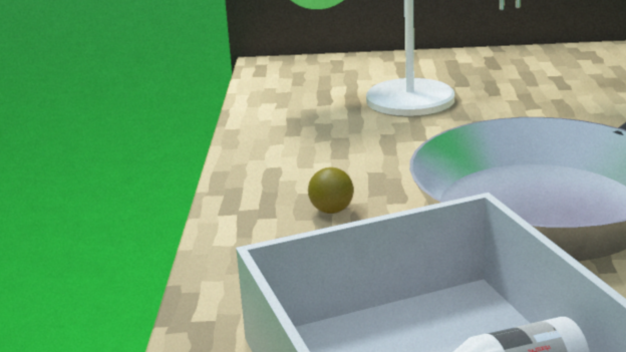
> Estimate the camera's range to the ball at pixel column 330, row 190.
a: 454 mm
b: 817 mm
b
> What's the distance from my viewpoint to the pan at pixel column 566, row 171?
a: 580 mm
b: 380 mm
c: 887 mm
c
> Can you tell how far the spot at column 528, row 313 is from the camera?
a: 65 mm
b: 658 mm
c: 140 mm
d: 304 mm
b
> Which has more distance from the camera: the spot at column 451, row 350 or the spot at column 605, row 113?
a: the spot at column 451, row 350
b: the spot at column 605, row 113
b
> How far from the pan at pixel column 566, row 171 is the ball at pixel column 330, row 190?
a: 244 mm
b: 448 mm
a
